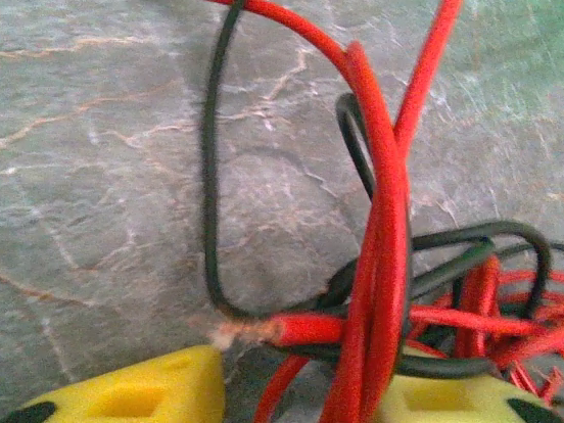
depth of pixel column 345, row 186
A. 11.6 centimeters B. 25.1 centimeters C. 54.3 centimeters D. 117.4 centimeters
A
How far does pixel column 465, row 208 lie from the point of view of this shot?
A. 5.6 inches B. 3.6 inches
A
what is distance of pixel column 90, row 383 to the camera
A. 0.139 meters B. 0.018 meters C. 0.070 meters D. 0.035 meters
C
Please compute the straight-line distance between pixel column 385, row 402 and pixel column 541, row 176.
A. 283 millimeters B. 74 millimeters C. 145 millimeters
C
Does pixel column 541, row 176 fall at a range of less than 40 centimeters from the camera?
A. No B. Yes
B
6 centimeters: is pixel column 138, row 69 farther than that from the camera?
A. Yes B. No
A
